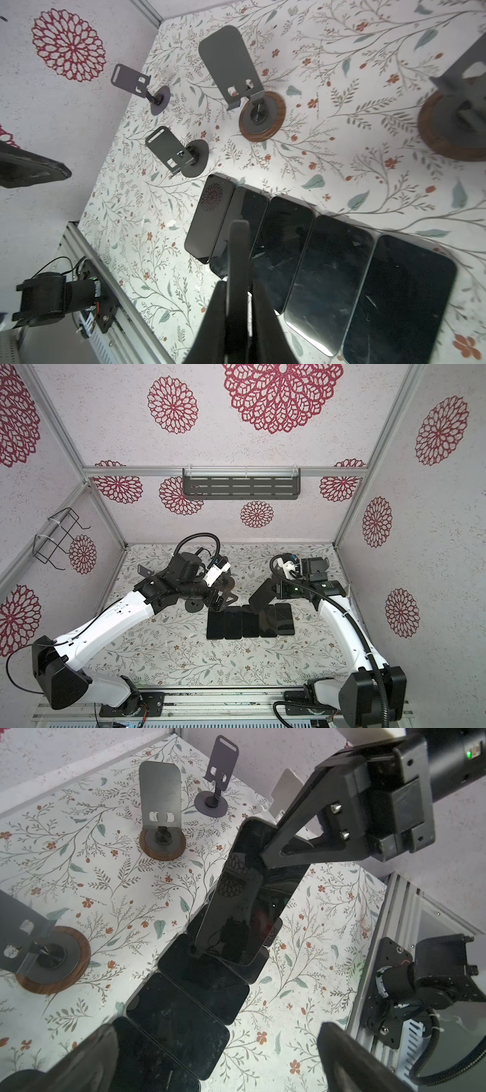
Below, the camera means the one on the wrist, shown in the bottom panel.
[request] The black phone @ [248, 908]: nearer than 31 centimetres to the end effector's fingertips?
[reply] yes
